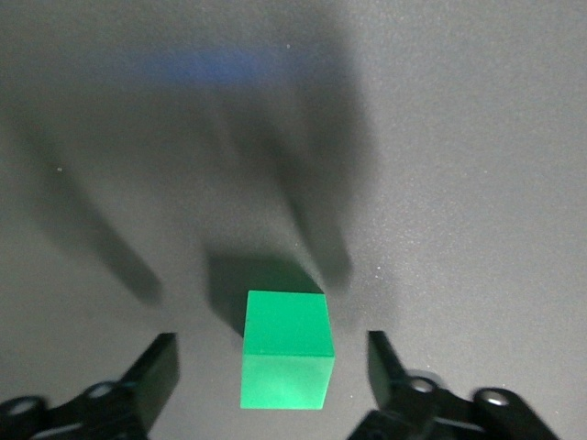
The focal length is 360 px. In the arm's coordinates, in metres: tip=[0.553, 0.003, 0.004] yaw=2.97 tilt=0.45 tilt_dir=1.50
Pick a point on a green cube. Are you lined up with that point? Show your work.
Green cube: pixel (288, 350)
Spot straight below the gripper: (274, 358)
Gap right in the image ≈ 0.007 m
Gap up in the image ≈ 0.031 m
Image right, in the arm's axes = (cos(yaw), sin(yaw)) = (cos(2.97), sin(2.97)) = (-0.985, 0.171)
Image up, in the arm's axes = (-sin(yaw), cos(yaw)) = (-0.171, -0.985)
Move = gap right × image right + gap up × image up = 0.007 × (-0.985, 0.171) + 0.031 × (-0.171, -0.985) = (-0.012, -0.029) m
Goal = tip + move = (0.553, 0.003) + (-0.012, -0.029) = (0.541, -0.026) m
Distance to move = √((-0.012)² + (-0.029)²) = 0.031 m
Lined up (within 0.02 m)? 0.031 ≥ 0.02, so no
